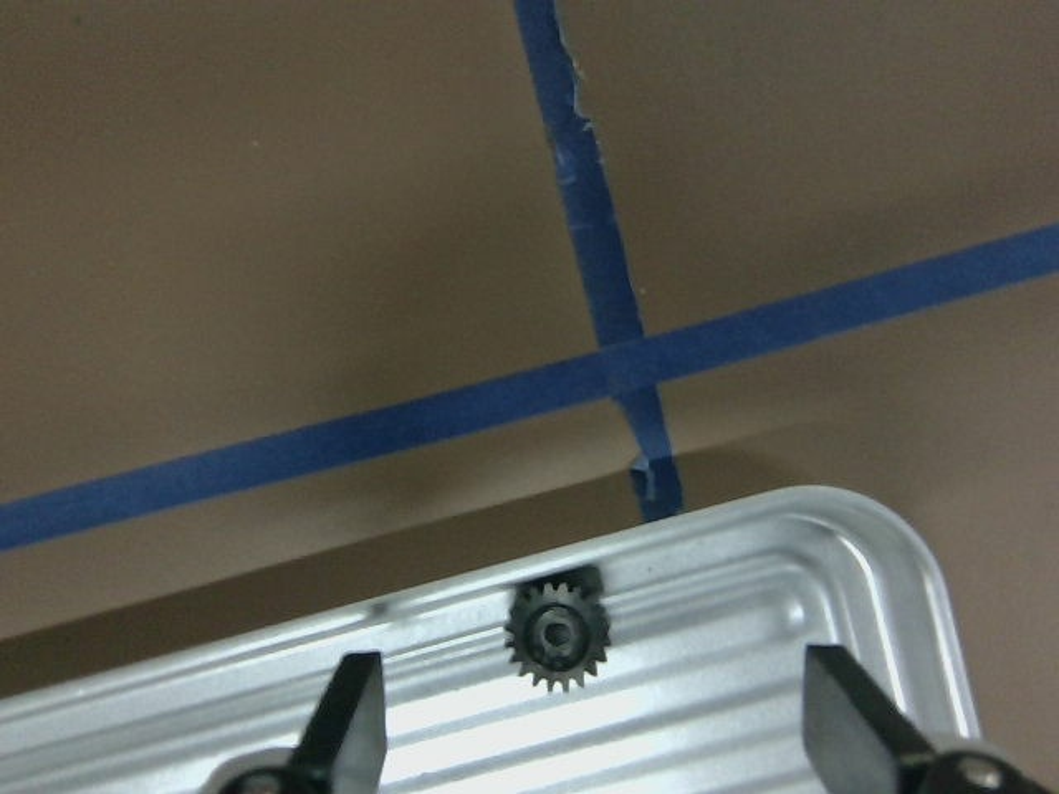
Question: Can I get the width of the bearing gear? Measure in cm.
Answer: 2.0 cm

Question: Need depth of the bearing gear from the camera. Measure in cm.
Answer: 15.7 cm

